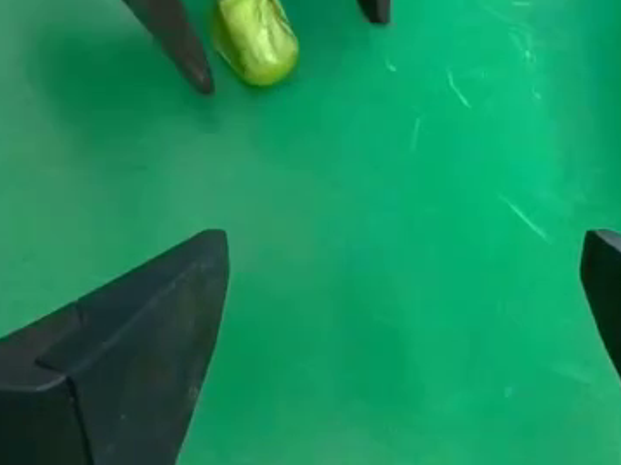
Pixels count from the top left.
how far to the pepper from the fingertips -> 11.5 centimetres, roughly.
